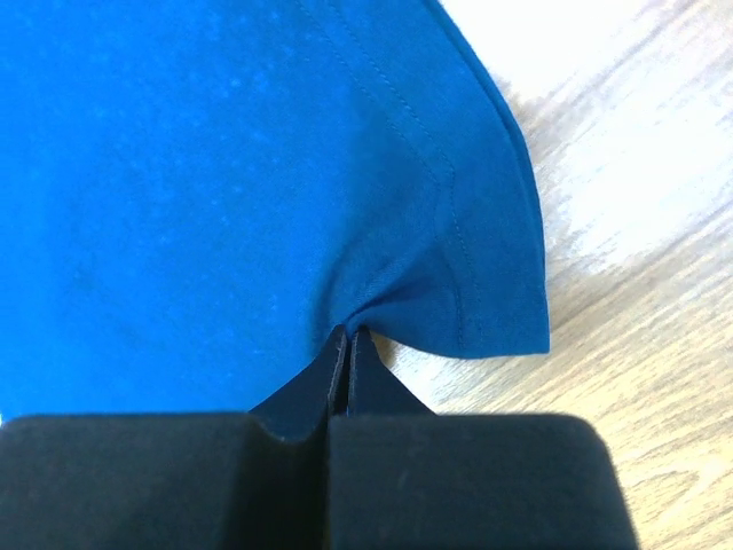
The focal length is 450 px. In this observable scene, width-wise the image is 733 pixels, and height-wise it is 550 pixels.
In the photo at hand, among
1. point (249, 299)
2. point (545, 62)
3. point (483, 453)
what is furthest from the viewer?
point (249, 299)

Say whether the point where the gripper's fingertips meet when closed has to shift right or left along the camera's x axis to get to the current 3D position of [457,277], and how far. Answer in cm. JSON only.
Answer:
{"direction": "right", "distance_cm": 3.4}

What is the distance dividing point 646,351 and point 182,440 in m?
0.146

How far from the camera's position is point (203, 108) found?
0.144 m

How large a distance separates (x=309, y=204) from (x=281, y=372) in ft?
0.221

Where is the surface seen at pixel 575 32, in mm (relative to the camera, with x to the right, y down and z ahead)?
(54, -64, 116)

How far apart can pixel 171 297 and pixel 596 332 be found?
0.151 meters

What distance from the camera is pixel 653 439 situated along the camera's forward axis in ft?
0.486

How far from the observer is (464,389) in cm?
15.8

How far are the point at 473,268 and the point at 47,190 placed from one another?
0.529 feet

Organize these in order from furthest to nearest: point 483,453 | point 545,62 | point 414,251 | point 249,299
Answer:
point 249,299 → point 414,251 → point 545,62 → point 483,453

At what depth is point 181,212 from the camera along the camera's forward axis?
0.522 ft

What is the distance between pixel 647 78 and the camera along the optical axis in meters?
0.115

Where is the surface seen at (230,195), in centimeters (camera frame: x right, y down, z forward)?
(-4.7, -2.8, 15.2)

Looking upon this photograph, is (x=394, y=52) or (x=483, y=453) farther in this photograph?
(x=394, y=52)

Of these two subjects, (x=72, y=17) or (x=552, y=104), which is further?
(x=72, y=17)

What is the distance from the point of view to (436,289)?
0.145 m

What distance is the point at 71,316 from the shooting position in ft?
0.618

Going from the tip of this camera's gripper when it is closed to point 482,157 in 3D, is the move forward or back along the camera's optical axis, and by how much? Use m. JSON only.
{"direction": "back", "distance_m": 0.020}

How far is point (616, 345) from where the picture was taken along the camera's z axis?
0.461 ft

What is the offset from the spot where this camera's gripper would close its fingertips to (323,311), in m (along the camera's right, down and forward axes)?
(-0.010, -0.008, 0.010)

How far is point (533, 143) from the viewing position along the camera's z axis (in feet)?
0.416

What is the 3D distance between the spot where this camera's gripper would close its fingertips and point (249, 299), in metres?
0.043

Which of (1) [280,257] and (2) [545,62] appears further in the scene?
(1) [280,257]

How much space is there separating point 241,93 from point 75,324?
0.413ft

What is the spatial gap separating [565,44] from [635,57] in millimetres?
18

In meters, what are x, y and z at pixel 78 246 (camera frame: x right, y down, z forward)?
(-0.115, -0.012, 0.175)
